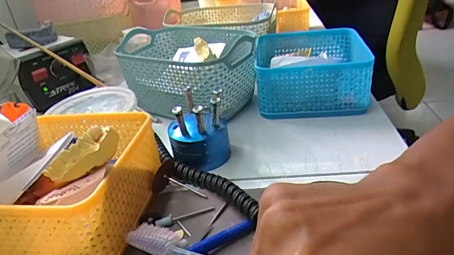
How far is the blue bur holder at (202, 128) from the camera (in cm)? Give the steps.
Edge pixels: (189, 86), (189, 166)
Actual span: about 7.9 cm
Span in the image = 166 - 86 = 80 px
Focal length: about 360 px
Depth = focal length * actual span / span in the image = 360 * 7.9 / 80 = 35.5 cm
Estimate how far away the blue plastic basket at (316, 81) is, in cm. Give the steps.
Edge pixels: (255, 73), (372, 73)
Actual span: about 15.1 cm
Span in the image = 372 - 255 = 117 px
Depth = focal length * actual span / span in the image = 360 * 15.1 / 117 = 46.5 cm
